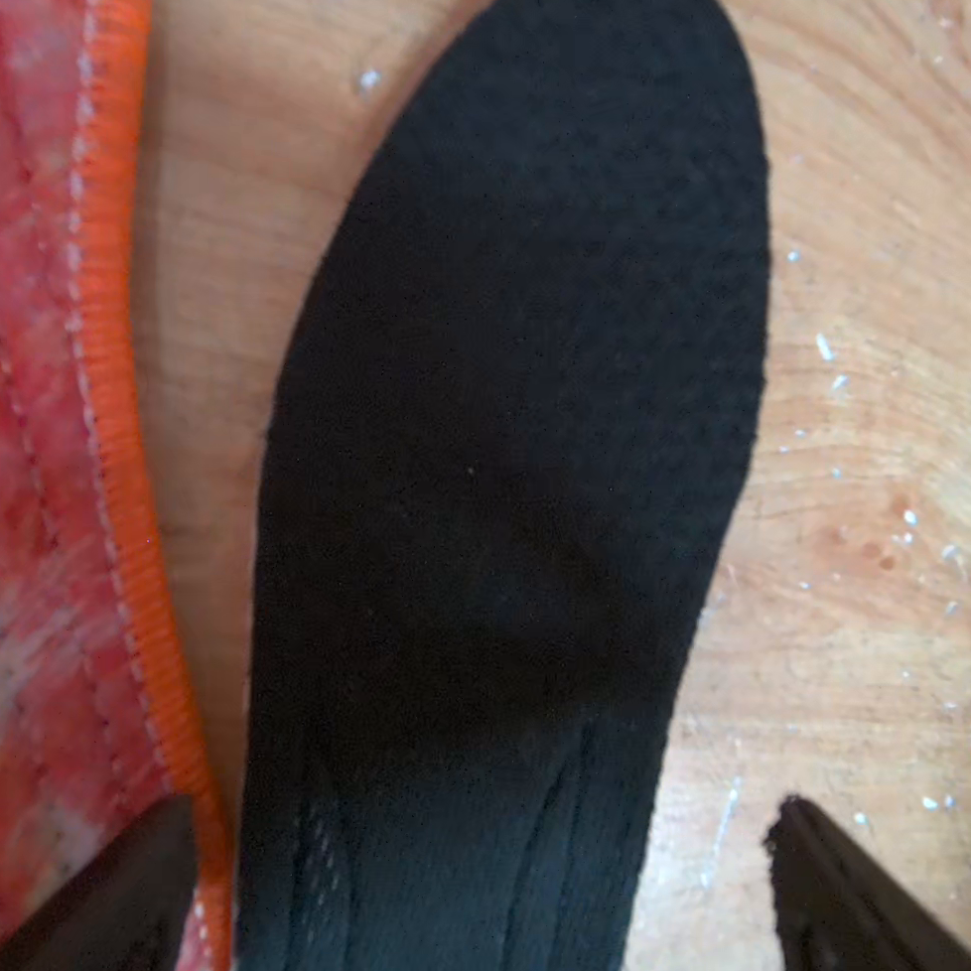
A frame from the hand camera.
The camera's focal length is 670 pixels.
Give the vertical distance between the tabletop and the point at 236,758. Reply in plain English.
It's 0.0 centimetres up.
